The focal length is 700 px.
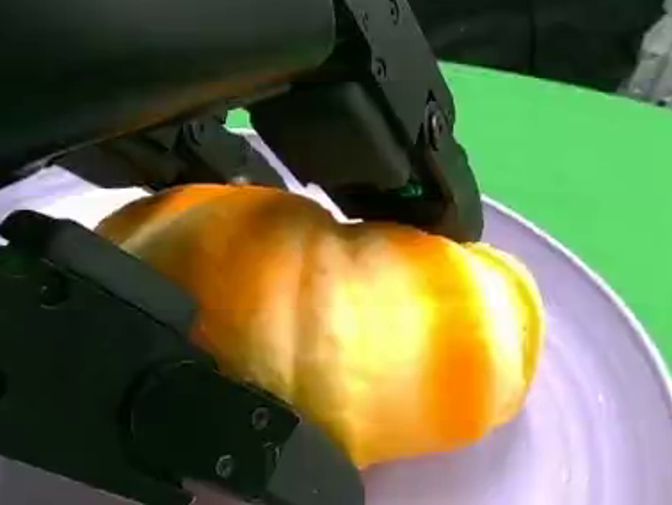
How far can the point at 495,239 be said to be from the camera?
0.230m

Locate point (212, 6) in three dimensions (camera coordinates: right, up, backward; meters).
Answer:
(-0.012, 0.025, -0.071)

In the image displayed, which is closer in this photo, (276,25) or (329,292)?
(276,25)

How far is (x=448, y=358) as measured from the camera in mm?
134

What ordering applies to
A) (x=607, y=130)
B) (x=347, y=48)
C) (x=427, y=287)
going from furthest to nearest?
(x=607, y=130)
(x=427, y=287)
(x=347, y=48)

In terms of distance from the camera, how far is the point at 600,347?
0.642 ft

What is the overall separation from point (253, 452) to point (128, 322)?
28 mm

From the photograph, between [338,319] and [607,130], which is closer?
[338,319]

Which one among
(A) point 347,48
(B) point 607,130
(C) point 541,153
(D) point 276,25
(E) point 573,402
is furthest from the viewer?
(B) point 607,130

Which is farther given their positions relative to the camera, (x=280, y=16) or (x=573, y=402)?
(x=573, y=402)

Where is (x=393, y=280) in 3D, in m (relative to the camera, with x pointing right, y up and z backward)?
(0.011, -0.005, -0.134)

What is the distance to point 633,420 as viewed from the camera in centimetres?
17.6

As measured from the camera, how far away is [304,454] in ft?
0.361

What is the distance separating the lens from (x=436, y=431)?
135mm

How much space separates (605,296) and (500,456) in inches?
2.41

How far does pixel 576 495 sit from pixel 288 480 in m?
0.089

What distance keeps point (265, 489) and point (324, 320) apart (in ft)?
0.106

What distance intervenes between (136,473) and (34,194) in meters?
0.123

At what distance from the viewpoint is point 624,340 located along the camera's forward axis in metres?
0.192

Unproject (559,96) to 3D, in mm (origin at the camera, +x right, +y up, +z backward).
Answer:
(145, 101, -452)

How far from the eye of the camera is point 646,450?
0.167m

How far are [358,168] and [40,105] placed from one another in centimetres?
7.6

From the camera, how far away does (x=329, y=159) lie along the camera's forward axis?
0.133 m
